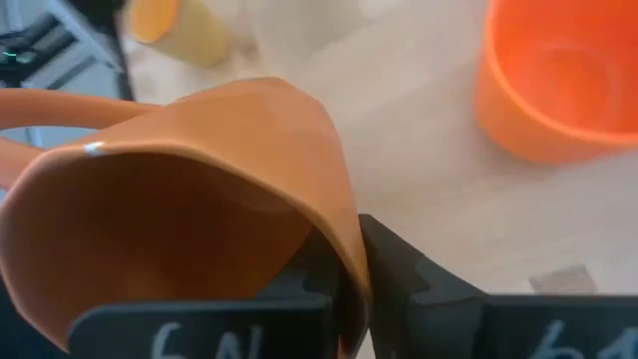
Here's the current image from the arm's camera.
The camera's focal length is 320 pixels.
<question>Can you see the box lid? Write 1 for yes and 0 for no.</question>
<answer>0</answer>
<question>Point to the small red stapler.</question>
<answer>The camera can't see the small red stapler from here.</answer>
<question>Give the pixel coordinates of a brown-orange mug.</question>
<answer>(x=189, y=229)</answer>
